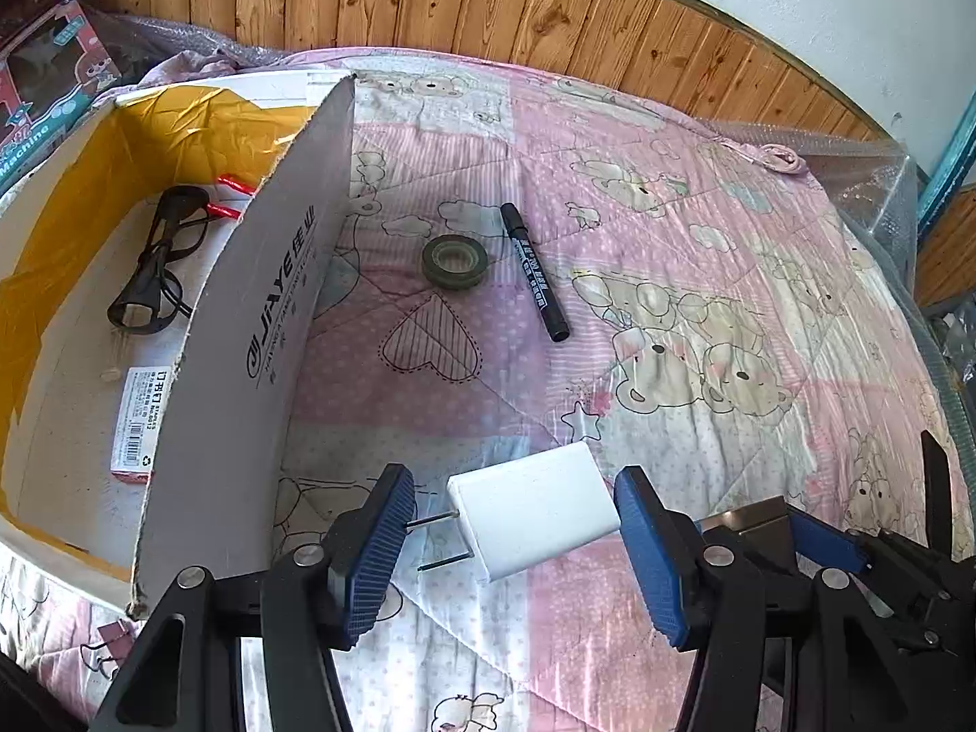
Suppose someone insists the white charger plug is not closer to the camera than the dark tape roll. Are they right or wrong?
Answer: wrong
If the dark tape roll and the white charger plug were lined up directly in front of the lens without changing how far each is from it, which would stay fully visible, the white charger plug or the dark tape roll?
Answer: the white charger plug
